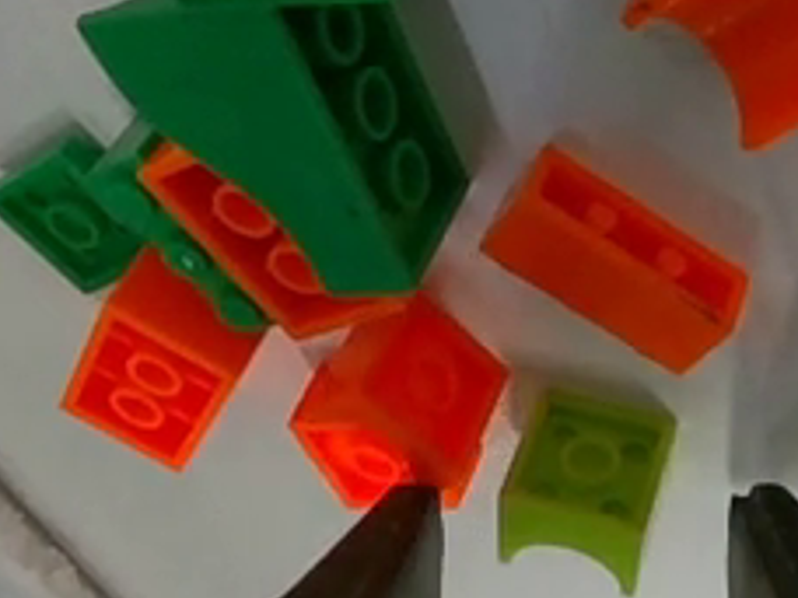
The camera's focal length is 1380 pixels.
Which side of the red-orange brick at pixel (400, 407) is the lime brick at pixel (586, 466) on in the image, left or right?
right
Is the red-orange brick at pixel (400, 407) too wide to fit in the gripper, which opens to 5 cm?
nope
